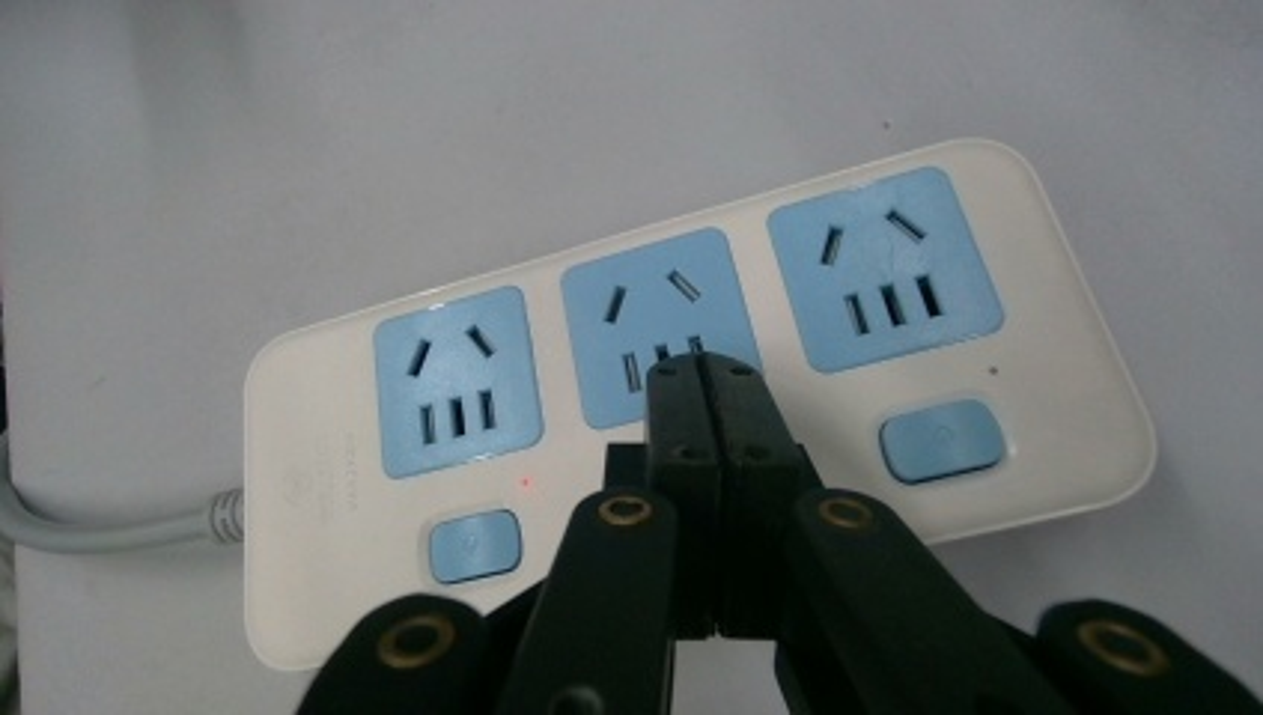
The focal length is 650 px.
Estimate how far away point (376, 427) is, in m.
0.131
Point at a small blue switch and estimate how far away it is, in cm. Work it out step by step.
Position in the image: (939, 439)
Edges: (887, 454), (1000, 428)
Apparent size = √((1000 − 887)² + (454 − 428)²) = 116 px
Real size ≈ 1.8 cm
Depth = focal length × real size / apparent size = 650 × 1.8 / 116 = 10.1 cm
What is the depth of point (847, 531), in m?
0.065
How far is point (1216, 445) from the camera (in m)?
0.123
